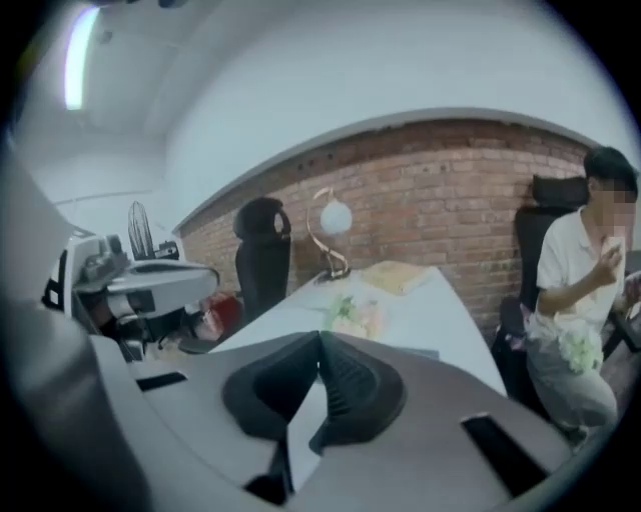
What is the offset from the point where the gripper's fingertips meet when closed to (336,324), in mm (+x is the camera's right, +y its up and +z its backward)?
(37, -93, -201)

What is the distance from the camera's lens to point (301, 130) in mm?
616

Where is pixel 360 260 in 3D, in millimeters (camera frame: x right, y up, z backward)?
(205, -21, -798)

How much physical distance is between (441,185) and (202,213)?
6.694ft

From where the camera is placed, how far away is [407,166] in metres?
0.596

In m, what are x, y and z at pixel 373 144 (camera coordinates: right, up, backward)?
(0.253, 0.557, -0.629)

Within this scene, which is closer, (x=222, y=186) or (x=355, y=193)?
(x=355, y=193)

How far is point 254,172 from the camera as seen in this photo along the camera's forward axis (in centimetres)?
87.1

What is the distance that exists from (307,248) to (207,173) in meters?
1.095

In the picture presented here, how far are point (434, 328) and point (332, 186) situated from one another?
759 millimetres

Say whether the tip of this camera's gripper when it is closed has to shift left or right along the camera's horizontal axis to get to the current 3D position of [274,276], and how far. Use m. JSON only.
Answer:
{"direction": "left", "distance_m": 0.200}

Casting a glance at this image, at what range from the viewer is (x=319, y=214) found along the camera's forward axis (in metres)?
0.835

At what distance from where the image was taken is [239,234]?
497 mm

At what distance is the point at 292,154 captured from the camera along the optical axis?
75.4cm

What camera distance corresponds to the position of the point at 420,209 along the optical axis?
2.037 ft

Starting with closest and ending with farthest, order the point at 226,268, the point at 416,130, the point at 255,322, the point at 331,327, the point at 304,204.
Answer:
the point at 331,327 < the point at 255,322 < the point at 416,130 < the point at 304,204 < the point at 226,268

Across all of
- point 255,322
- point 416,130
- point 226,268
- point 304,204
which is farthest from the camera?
point 226,268

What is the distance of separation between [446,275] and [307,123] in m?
1.012

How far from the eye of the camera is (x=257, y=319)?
456 millimetres

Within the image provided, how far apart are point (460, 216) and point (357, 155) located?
58.3cm

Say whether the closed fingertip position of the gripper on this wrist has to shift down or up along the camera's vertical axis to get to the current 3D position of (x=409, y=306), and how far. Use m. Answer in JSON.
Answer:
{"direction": "down", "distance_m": 0.092}

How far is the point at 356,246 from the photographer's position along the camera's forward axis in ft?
2.599

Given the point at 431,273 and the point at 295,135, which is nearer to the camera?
the point at 431,273

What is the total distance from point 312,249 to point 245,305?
0.516m

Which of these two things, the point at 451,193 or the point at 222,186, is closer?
the point at 451,193

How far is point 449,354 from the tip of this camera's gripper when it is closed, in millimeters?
295

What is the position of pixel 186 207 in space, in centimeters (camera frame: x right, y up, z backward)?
(-148.4, 54.1, -129.2)
